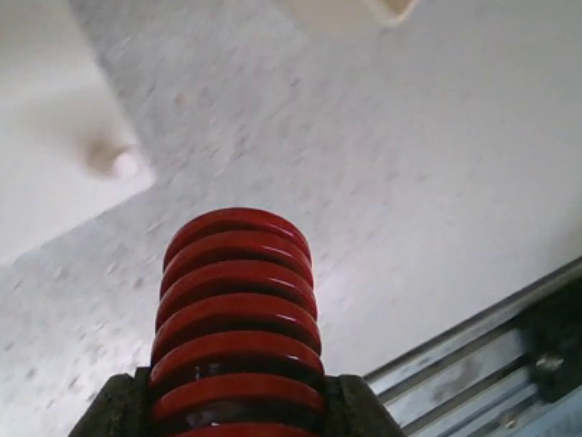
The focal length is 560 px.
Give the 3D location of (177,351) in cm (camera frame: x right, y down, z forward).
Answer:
(-1.8, 2.1, 8.7)

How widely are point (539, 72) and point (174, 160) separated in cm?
26.6

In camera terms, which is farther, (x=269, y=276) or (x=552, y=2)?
(x=552, y=2)

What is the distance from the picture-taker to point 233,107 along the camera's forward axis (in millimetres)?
302

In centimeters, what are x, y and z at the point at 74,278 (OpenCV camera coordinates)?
(-10.8, 3.0, 27.2)

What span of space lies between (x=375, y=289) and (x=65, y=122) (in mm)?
207

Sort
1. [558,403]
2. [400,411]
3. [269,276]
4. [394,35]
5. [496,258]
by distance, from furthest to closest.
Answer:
[558,403], [496,258], [400,411], [394,35], [269,276]

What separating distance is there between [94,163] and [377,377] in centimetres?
21.8

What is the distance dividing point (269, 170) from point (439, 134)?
4.74 inches

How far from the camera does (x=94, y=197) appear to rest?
0.847 ft

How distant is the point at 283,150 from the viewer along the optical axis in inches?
12.52

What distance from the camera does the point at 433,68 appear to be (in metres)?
0.36

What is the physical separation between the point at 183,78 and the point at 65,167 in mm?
79

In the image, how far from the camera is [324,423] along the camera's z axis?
84mm

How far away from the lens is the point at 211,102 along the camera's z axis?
0.974 feet

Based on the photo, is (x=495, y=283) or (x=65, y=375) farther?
(x=495, y=283)

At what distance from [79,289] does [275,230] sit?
199 mm

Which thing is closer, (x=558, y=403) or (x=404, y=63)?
(x=404, y=63)

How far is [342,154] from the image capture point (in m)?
0.34

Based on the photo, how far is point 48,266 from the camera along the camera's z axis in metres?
0.27

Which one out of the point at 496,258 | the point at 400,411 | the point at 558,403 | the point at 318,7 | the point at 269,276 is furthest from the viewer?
the point at 558,403

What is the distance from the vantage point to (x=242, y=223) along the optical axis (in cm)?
10.6

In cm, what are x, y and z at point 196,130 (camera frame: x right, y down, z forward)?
(-5.1, -4.7, 29.4)
